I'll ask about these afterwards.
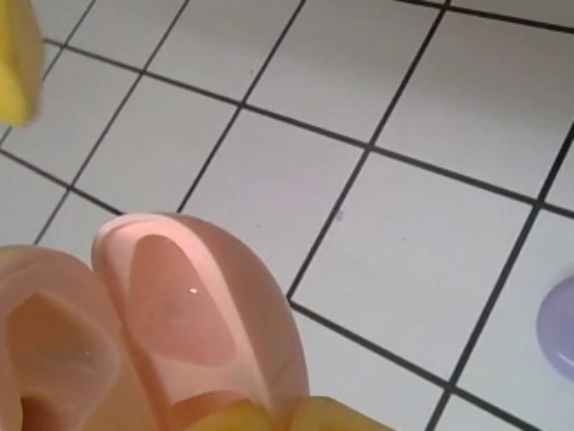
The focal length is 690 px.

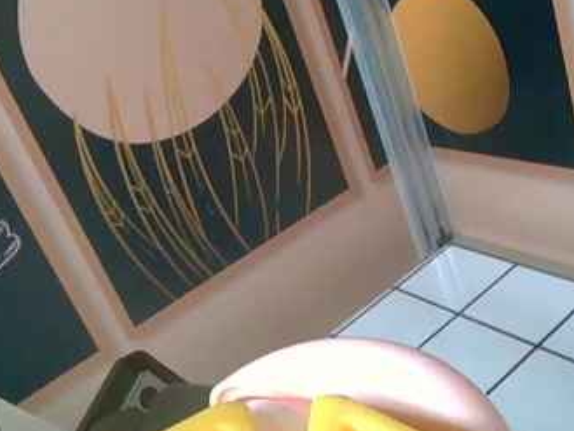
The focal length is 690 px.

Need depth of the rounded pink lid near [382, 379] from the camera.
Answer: That's 96 millimetres.
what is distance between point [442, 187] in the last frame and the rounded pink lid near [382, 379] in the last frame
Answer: Around 816 millimetres.
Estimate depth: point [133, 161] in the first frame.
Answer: The depth is 473 millimetres.
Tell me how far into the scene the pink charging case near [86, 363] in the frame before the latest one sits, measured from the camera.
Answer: Depth: 90 millimetres.
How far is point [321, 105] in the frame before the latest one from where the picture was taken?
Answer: Around 424 millimetres.
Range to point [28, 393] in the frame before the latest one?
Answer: 84 millimetres, roughly.
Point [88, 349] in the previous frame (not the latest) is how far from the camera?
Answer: Estimated at 90 millimetres.
